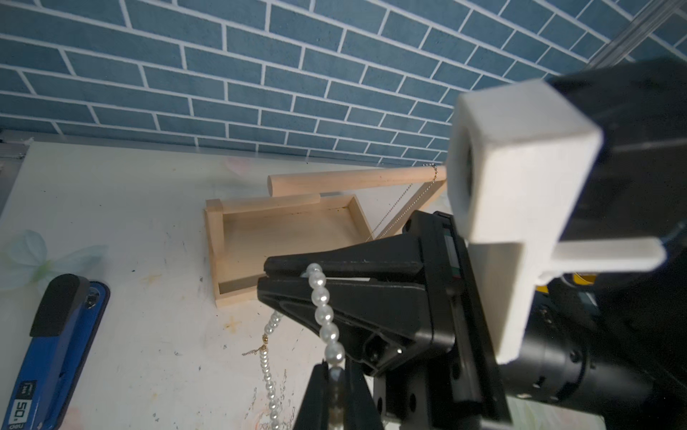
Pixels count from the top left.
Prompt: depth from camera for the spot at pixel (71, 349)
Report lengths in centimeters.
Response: ~28.6 cm

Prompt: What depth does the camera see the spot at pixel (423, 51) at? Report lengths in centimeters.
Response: ~46.7 cm

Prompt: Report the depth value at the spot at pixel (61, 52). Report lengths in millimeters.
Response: ~315 mm

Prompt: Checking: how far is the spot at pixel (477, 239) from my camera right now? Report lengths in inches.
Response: ~2.4 in

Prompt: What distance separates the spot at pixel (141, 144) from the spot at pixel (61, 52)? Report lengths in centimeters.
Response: ~15.1 cm

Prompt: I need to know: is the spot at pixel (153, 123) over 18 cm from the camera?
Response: yes

